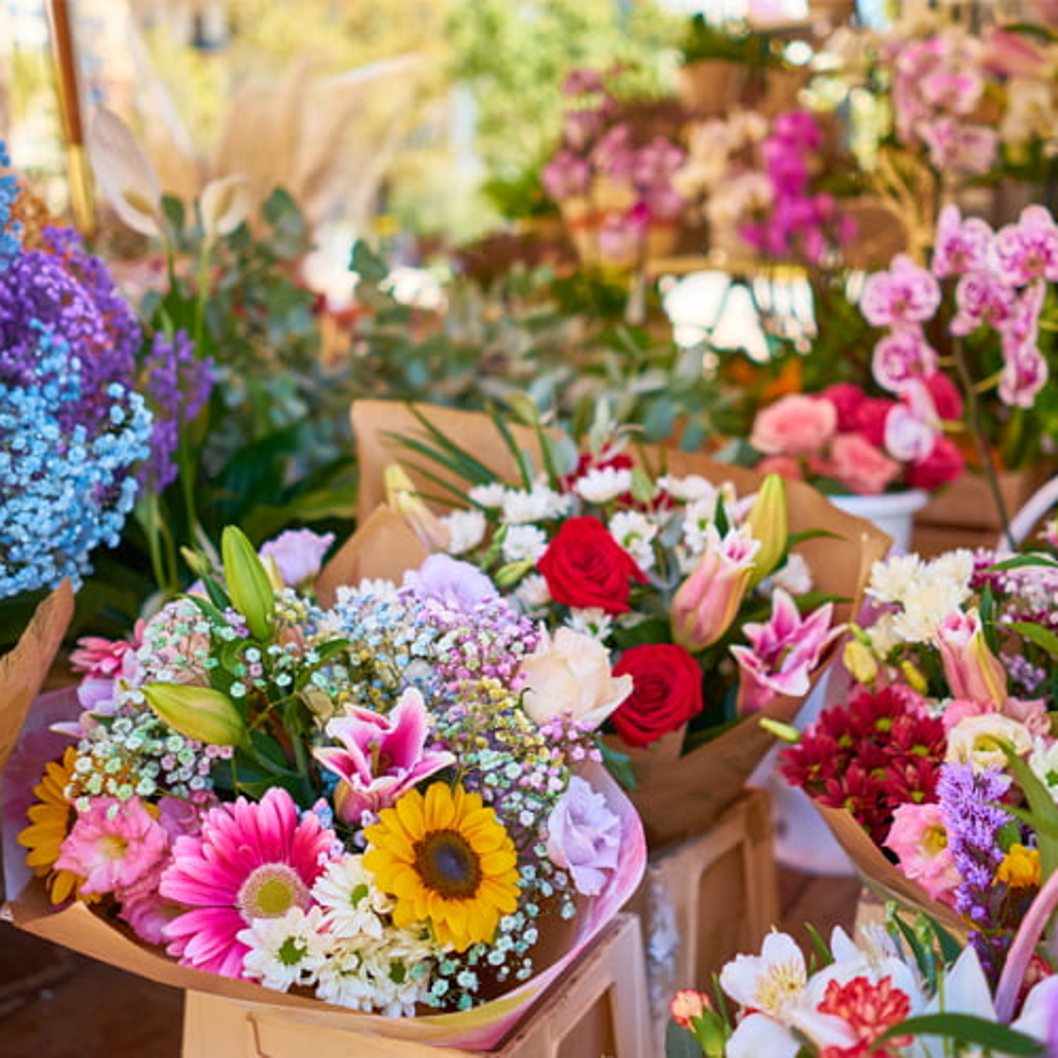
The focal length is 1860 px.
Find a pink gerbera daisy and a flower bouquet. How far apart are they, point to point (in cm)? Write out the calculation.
Pink gerbera daisy: at (242, 877), depth ~ 103.3 cm
Flower bouquet: at (322, 803), depth ~ 105.3 cm
Offset across the image ~ 5.7 cm
Depth offset = 105.3 - 103.3 = 2.0 cm
Total distance = sqrt(offset across the image**2 + depth offset**2) = sqrt(5.7**2 + 2.0**2) = 6.0 cm
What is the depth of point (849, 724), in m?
1.236
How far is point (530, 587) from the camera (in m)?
1.323
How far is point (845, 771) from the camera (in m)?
1.222
